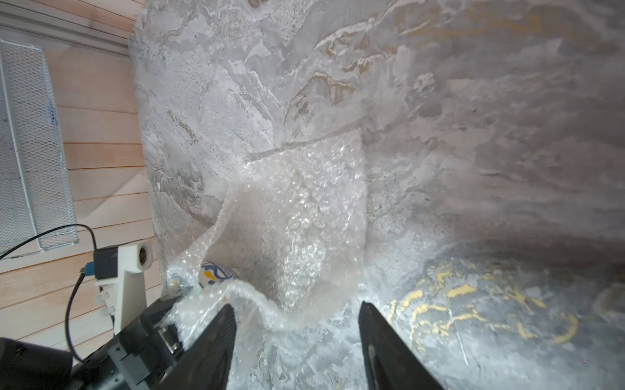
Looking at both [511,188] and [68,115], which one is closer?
[511,188]

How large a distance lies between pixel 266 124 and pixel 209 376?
0.17 meters

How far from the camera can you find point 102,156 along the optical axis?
0.51m

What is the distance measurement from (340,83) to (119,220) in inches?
25.41

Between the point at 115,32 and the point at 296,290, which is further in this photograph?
the point at 115,32

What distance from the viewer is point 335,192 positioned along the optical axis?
157mm

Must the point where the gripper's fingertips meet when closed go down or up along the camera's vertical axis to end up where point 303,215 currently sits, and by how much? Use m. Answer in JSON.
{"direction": "up", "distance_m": 0.033}

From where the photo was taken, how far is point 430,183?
11.4 cm

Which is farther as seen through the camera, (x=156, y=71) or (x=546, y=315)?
(x=156, y=71)

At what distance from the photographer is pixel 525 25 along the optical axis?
0.276ft

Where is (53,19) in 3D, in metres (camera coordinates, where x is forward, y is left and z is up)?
(0.432, 0.494, 0.323)

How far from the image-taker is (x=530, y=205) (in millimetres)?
90

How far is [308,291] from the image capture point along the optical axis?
0.18 metres

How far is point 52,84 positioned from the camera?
44.3 centimetres

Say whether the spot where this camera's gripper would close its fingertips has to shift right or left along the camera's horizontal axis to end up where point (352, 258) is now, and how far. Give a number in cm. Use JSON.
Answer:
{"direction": "right", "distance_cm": 3.5}

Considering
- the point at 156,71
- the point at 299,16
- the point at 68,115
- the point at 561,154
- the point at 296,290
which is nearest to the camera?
the point at 561,154

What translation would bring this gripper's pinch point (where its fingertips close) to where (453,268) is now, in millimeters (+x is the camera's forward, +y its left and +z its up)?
(17, -77, 14)

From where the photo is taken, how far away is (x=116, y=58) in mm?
504

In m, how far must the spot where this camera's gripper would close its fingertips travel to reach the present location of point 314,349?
0.13

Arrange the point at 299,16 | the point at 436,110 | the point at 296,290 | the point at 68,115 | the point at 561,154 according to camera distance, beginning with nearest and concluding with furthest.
the point at 561,154, the point at 436,110, the point at 299,16, the point at 296,290, the point at 68,115

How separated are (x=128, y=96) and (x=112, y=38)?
113 mm

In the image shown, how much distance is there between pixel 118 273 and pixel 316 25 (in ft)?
0.97

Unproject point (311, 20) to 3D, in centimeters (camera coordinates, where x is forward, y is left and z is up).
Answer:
(15.1, -0.6, 11.1)

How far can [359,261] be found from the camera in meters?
0.15

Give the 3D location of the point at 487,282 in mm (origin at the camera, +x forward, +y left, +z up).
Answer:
(103, -88, -40)

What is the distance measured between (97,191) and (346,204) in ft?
2.06

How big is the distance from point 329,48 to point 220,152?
17.5 centimetres
